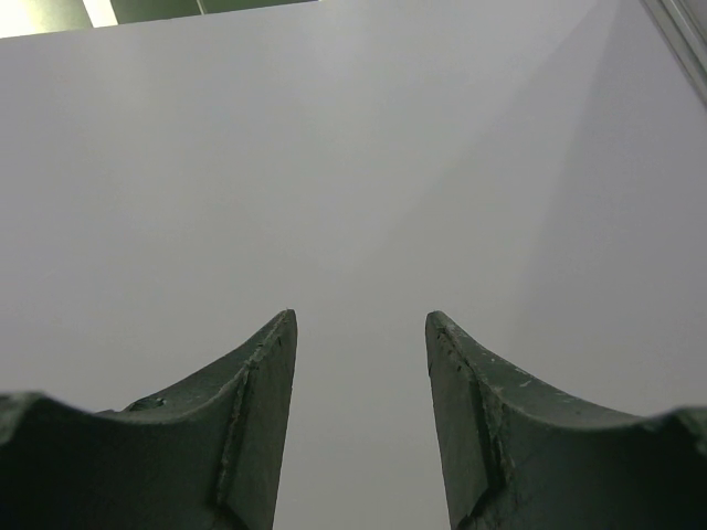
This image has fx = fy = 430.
What distance is the point at x=370, y=235 from the camera at? Answer: approx. 18.0 inches
If I'm looking through this camera, how far away is the point at x=310, y=248? Answer: approx. 17.2 inches
Camera distance of the point at x=94, y=313? Answer: approx. 14.7 inches
Depth-wise, which is further back, the point at x=166, y=334 or the point at x=351, y=38? Answer: the point at x=351, y=38
Camera distance of the point at x=504, y=218? Answer: approx. 19.8 inches
How far from the camera would you say the point at x=561, y=189 is? Answer: approx. 21.0 inches
how far is it the point at x=504, y=218 to the point at x=310, y=248 Answer: approx. 9.1 inches
How much is the distance from the point at x=166, y=334 to the point at x=351, y=38? Answer: approx. 15.8 inches
